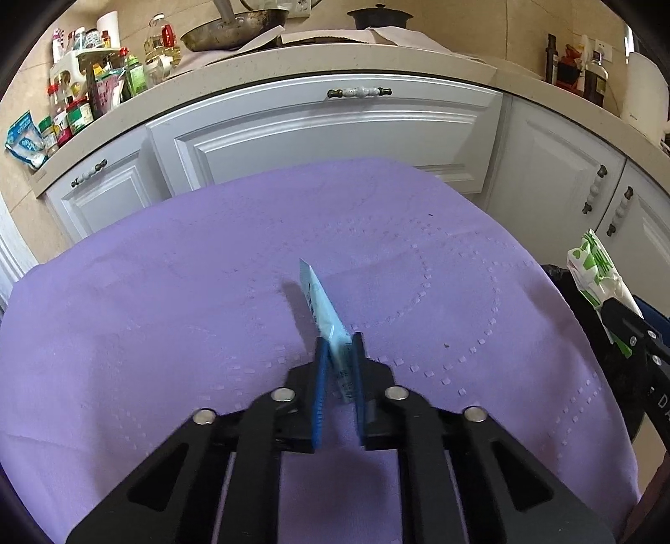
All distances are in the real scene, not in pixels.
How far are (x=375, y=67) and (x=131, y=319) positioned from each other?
54.4 cm

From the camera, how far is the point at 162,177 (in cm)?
40.8

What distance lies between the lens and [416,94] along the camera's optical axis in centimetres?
39.5

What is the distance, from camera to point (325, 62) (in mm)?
340

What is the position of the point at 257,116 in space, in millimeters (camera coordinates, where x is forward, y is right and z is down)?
(367, -141, -287)

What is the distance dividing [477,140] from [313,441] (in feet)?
2.258

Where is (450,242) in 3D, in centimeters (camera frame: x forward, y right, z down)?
(18.4, 8.7, -3.0)

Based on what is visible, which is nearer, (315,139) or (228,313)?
(228,313)

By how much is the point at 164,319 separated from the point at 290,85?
1.336ft

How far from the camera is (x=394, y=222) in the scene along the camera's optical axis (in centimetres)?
20.4

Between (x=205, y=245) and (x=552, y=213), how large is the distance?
675mm

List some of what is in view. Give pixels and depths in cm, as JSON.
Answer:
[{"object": "purple cloth", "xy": [168, 318], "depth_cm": 15.1}, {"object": "thin pale-blue tube", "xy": [323, 310], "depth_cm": 13.1}]

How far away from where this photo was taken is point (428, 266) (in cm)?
16.8

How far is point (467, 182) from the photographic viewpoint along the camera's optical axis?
0.598 meters

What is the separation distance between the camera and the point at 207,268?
18.1cm

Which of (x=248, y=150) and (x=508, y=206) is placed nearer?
(x=248, y=150)

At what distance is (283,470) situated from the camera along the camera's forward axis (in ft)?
0.302

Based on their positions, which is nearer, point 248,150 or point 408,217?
point 408,217
